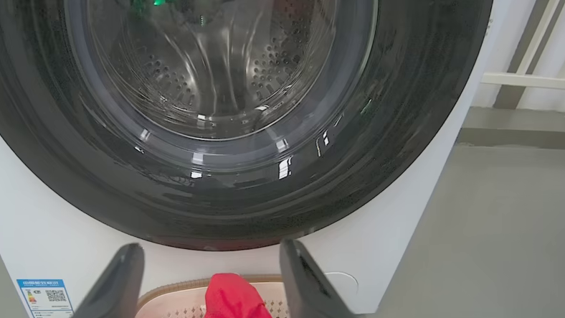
Question: Tell me the distance between the door at pixel (216,82) and the point at (220,279). Use a full sentence.
Answer: The real-world distance between the door at pixel (216,82) and the point at (220,279) is approximately 23.3 cm.

Question: Tell me the distance between the point at (245,23) and the point at (420,308). Use a full sentence.
Answer: The real-world distance between the point at (245,23) and the point at (420,308) is approximately 58.7 cm.

Question: Tell me the distance between the point at (244,173) and the point at (507,260). Use a full sentence.
Answer: The real-world distance between the point at (244,173) and the point at (507,260) is approximately 70.2 cm.

Question: Tell me the distance between the point at (119,224) and the point at (545,10). Use a full sentence.
Answer: The real-world distance between the point at (119,224) and the point at (545,10) is approximately 150.2 cm.

Question: What's the additional depth of the point at (545,10) compared with the door at pixel (216,82)? Use a full sentence.
Answer: The range offset of the point at (545,10) beyond the door at pixel (216,82) is 92.7 cm.

